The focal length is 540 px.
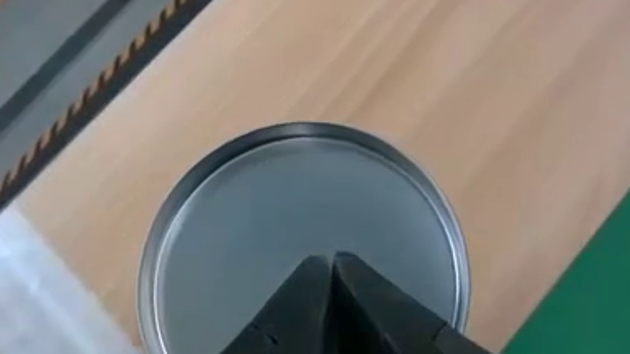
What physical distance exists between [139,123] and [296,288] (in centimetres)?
17.3

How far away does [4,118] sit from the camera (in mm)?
1486

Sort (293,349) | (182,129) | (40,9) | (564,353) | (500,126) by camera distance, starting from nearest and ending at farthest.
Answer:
(293,349) → (500,126) → (182,129) → (564,353) → (40,9)

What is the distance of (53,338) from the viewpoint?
0.204 metres

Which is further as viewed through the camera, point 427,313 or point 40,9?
point 40,9

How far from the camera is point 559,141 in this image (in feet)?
0.667

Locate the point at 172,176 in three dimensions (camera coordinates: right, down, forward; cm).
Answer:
(-6.0, 0.0, 22.4)

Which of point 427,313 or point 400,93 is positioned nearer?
point 427,313

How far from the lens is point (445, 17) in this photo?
9.04 inches

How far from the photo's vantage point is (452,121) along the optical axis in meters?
0.213

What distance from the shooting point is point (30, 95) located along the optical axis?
1.498 metres

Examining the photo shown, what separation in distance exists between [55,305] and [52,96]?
57.22 inches

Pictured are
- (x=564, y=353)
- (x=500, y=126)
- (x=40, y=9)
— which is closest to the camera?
(x=500, y=126)

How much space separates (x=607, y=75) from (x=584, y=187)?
47 mm

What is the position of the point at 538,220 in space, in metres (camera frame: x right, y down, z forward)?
(0.079, 0.016, 0.194)

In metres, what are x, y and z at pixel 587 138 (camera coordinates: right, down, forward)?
(0.099, -0.014, 0.202)

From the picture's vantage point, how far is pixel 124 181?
0.744ft

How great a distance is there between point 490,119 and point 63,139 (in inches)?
56.22

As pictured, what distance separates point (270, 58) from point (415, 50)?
0.205ft

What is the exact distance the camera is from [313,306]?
80 mm

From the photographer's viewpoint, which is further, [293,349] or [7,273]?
[7,273]

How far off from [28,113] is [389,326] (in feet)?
5.376

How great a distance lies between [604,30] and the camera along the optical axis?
0.216 meters
